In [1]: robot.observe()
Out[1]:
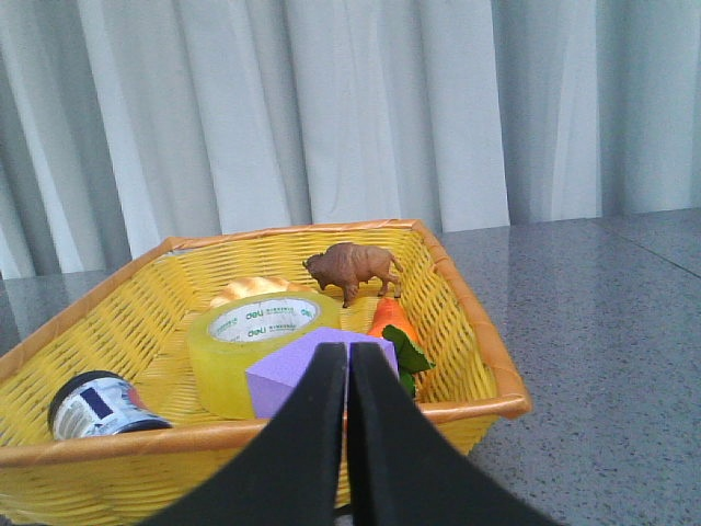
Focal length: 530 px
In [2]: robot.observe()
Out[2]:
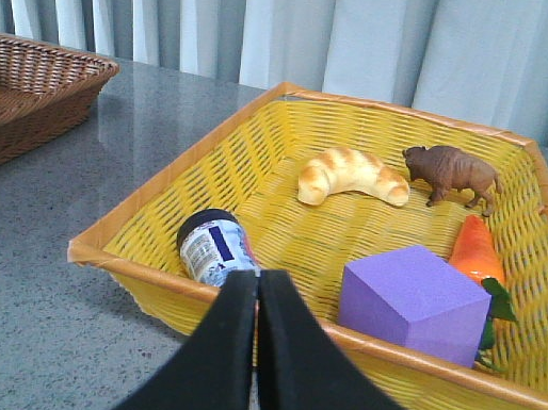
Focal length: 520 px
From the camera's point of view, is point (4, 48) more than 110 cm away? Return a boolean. false
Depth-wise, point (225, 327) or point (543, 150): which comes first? point (225, 327)
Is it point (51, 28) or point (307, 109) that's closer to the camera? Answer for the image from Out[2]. point (307, 109)
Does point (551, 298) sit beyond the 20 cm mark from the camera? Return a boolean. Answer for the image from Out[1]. true
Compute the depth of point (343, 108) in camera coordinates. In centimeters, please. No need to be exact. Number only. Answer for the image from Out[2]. 50
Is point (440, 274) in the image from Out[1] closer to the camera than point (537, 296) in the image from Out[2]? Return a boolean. false
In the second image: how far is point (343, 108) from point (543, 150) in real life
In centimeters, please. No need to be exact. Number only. 26
